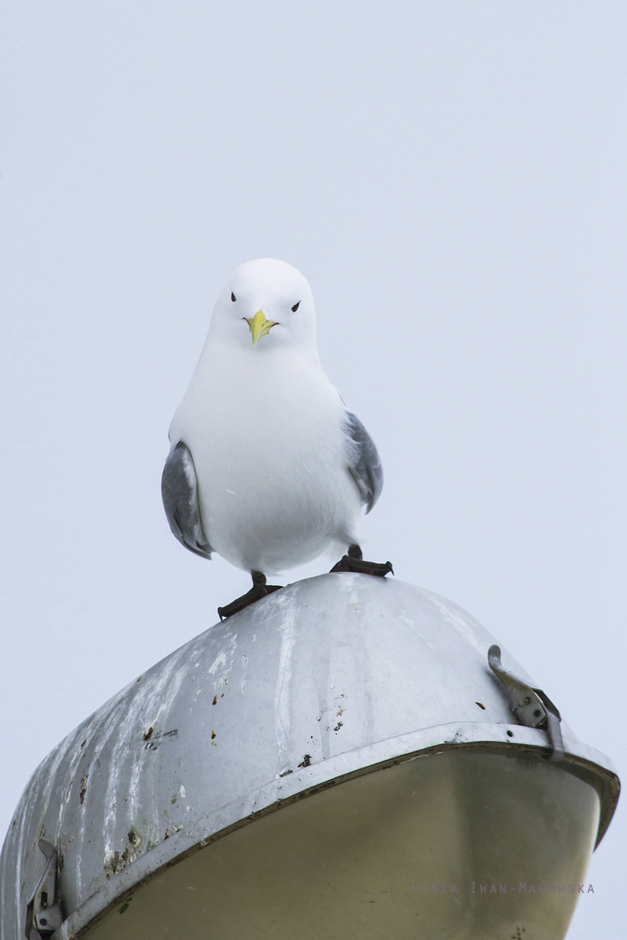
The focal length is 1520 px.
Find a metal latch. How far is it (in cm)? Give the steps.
Position in the image: (529, 704)
Edges: (488, 649), (563, 756)
Size in pixels = √((563 − 488)² + (756 − 649)²) = 131 px
True size ≈ 9.0 cm
Distance = focal length × true size ÷ size in pixels = 1520 × 9.0 ÷ 131 = 104.4 cm
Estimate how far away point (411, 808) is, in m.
1.033
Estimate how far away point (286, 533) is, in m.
1.214
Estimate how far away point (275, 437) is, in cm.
118.4
